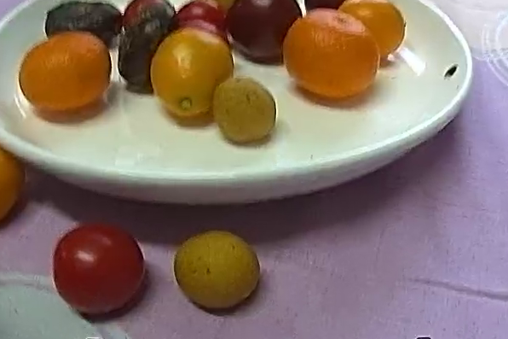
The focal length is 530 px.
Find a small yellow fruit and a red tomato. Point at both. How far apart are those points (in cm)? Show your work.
Small yellow fruit: at (213, 265), depth: about 16.4 cm
Red tomato: at (99, 261), depth: about 16.0 cm
Difference in the image plane: about 3.6 cm
Depth difference = 16.4 - 16.0 = 0.4 cm
Straight-line distance = sqrt(difference in the image plane^2 + depth difference^2) = sqrt(3.6^2 + 0.4^2) = 3.6 cm
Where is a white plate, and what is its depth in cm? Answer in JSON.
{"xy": [132, 149], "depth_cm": 22.2}
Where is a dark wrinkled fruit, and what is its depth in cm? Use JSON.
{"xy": [141, 37], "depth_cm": 23.3}
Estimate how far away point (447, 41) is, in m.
0.258
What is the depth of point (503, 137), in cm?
24.1
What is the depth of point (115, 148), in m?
0.222
